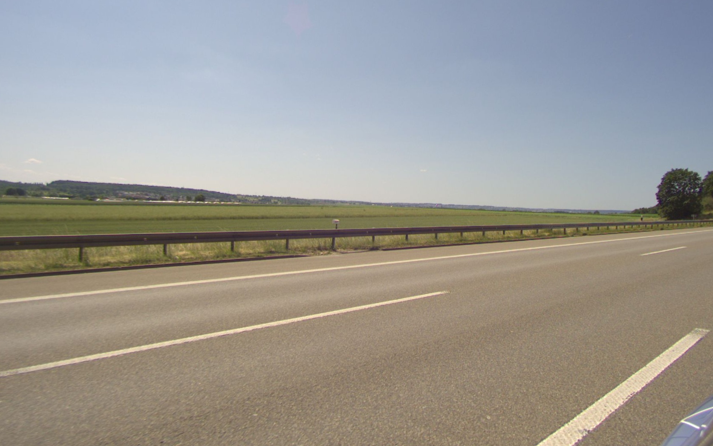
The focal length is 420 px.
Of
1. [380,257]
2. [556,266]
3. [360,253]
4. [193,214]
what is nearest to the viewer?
[556,266]

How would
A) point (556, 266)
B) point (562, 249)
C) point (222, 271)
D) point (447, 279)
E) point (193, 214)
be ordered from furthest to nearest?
point (193, 214) > point (562, 249) > point (556, 266) > point (222, 271) > point (447, 279)

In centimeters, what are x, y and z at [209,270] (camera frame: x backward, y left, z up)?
(-1076, 373, -115)

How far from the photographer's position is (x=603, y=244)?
20.5 meters

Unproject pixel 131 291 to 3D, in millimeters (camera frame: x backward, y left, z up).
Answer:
(-7821, 4138, -1204)

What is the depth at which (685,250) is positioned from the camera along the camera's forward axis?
1763cm

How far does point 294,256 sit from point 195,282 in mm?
4887

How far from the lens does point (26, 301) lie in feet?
22.5

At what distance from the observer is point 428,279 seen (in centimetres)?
956

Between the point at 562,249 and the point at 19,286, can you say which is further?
the point at 562,249

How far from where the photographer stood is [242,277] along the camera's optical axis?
377 inches

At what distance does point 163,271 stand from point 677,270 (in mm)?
13199

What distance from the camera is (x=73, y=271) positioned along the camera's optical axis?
385 inches

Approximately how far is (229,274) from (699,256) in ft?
53.2

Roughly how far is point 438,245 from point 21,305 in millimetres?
14661

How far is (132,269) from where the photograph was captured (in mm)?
10610

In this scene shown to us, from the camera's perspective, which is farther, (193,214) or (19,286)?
(193,214)

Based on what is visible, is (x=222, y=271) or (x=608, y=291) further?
(x=222, y=271)

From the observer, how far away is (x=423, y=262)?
12.6 m

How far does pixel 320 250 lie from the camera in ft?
51.3

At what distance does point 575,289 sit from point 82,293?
925 centimetres

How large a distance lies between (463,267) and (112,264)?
898cm

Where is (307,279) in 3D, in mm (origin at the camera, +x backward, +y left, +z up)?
(-9298, 1066, -1202)
